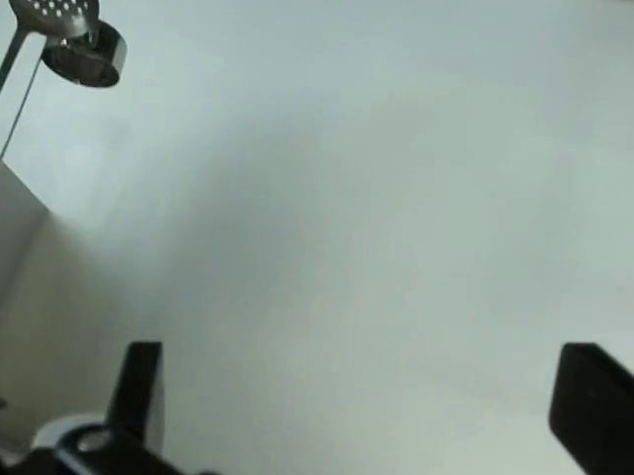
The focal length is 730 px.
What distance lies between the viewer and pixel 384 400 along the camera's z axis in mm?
713

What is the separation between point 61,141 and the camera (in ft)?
2.84

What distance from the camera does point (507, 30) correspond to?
87.9 cm

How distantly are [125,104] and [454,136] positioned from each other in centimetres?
38.8

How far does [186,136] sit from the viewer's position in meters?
0.86

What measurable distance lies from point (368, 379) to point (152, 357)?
60.0 centimetres

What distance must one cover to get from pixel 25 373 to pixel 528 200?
56.2 centimetres

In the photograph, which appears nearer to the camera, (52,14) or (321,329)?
(52,14)

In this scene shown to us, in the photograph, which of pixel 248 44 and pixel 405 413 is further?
pixel 248 44

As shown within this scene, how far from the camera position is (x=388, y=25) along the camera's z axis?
35.25 inches

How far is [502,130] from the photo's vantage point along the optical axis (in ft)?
2.71

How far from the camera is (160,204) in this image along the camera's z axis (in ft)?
2.70

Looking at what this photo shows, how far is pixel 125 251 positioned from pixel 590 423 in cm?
70.3

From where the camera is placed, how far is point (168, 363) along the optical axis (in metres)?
0.74

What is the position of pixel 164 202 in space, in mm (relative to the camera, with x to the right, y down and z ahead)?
(-175, -41, 823)

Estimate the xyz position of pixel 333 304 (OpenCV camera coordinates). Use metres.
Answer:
(0.016, 0.070, 0.759)

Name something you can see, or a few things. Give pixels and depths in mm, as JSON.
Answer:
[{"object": "skimmer", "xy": [58, 2], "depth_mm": 587}]
